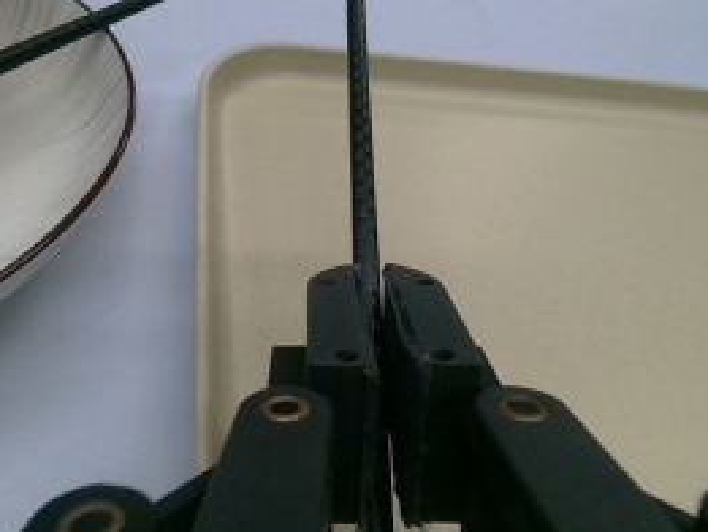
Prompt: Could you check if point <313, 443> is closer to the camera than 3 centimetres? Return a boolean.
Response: false

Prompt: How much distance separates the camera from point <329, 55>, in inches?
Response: 9.0

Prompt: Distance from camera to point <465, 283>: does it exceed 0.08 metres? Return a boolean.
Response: true

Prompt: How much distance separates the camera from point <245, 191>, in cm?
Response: 17.8

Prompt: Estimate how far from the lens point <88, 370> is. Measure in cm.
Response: 12.8

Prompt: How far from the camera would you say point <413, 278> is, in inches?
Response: 3.9

